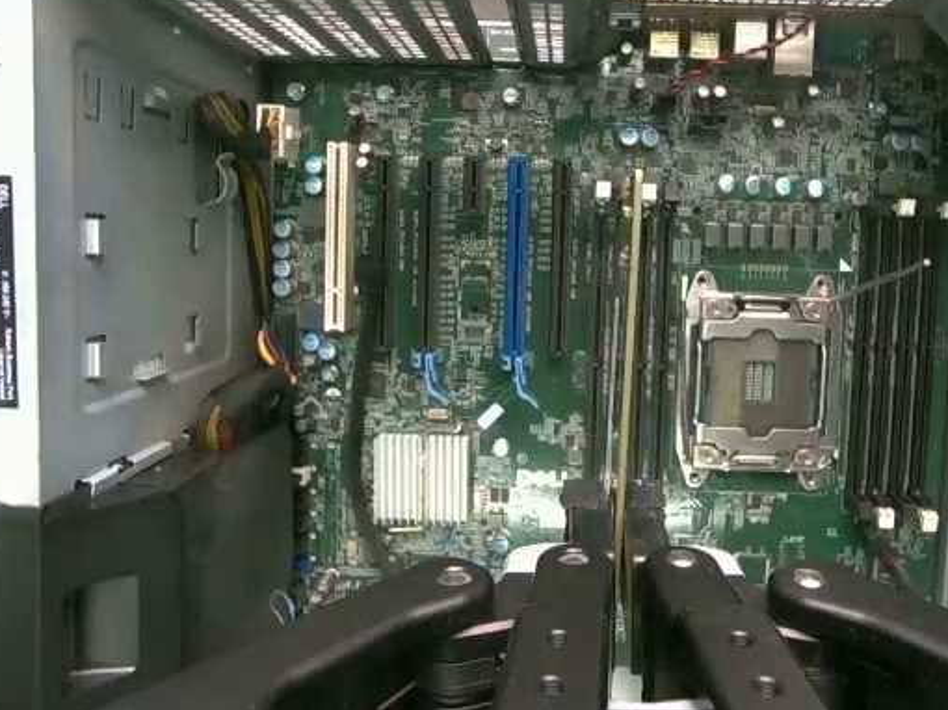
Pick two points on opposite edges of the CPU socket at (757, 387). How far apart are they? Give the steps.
Physical size ≈ 8.4 cm
Edges: (755, 471), (761, 294)
Apparent size = √((761 − 755)² + (471 − 294)²) = 177 px
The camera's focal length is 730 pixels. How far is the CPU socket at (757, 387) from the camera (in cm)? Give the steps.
Distance from the camera = focal length × physical size ÷ apparent size = 730 × 8.4 ÷ 177 = 34.6 cm
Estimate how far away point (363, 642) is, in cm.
8.5
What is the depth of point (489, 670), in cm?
9.6
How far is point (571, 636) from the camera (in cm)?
8.5
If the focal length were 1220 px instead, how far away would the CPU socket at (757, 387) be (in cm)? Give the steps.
Distance from the camera = focal length × physical size ÷ apparent size = 1220 × 8.4 ÷ 177 = 57.9 cm
